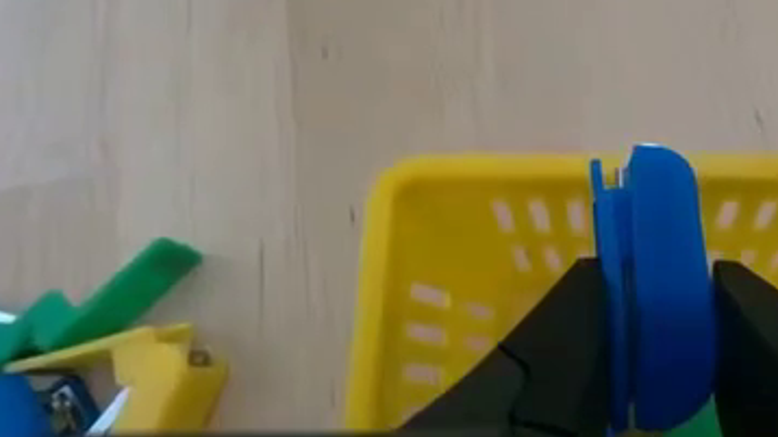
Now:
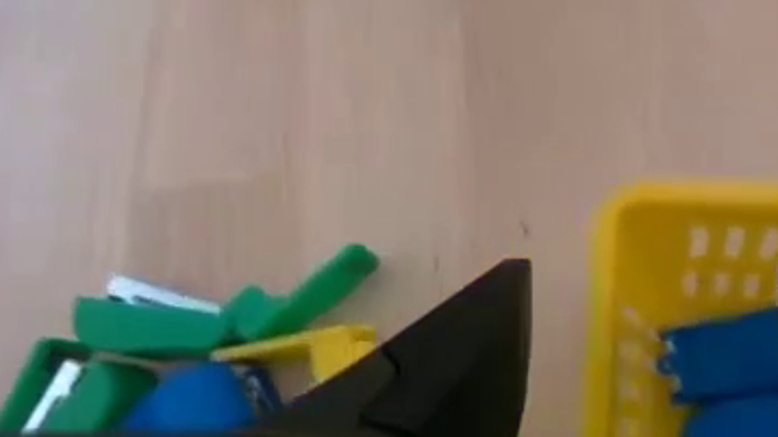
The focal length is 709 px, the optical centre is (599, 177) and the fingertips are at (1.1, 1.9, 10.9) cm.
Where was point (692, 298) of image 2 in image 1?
[524, 275]
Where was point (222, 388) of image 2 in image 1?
[15, 403]
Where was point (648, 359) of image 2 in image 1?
[469, 341]
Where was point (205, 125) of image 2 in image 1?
[13, 126]
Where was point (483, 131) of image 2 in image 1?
[309, 117]
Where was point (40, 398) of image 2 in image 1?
out of view
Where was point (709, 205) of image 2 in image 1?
[503, 178]
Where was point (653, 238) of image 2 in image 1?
[448, 214]
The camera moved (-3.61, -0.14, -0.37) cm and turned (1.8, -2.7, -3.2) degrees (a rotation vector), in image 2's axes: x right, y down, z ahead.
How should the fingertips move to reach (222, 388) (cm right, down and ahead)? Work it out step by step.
Match in image 1: (15, 403)
Lens distortion: small
Without the rotation = (15, 403) rotated by (-1.8, 2.7, 3.2) degrees = (52, 388)
Parallax in x = 52 − 222 = -170 px
Pixels from centre = 52 − 599 = -547 px
Depth = (focal length × move right − pixels from centre × move ahead) ÷ parallax = (709 × (-3.61) − (-547) × (-0.37)) ÷ (-170) = (-2559.49 − 202.39) ÷ (-170) = -2761.88 ÷ (-170) = 16.2 cm
Right of the camera = (x − centre x) × depth ÷ focal length = (222 − 599) × 16.2 ÷ 709 = -8.6 cm
Down from the camera = (y − centre y) × depth ÷ focal length = (388 − 177) × 16.2 ÷ 709 = 4.8 cm
Offset = (right, down, depth) − fingertips = (-8.6, 4.8, 16.2) − (1.1, 1.9, 10.9) = (-9.7, 2.9, 5.3) cm
Would the fingertips close on that exact spot? no
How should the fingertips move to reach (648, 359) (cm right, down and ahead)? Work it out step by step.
Match in image 1: (469, 341)
Lens distortion: small
Without the rotation = (469, 341) rotated by (-1.8, 2.7, 3.2) degrees = (493, 357)
Parallax in x = 493 − 648 = -155 px
Pixels from centre = 493 − 599 = -106 px
Depth = (focal length × move right − pixels from centre × move ahead) ÷ parallax = (709 × (-3.61) − (-106) × (-0.37)) ÷ (-155) = (-2559.49 − 39.22) ÷ (-155) = -2598.71 ÷ (-155) = 16.8 cm
Right of the camera = (x − centre x) × depth ÷ focal length = (648 − 599) × 16.8 ÷ 709 = 1.2 cm
Down from the camera = (y − centre y) × depth ÷ focal length = (359 − 177) × 16.8 ÷ 709 = 4.3 cm
Offset = (right, down, depth) − fingertips = (1.2, 4.3, 16.8) − (1.1, 1.9, 10.9) = (0.1, 2.4, 5.9) cm
Would the fingertips close on that exact spot? no
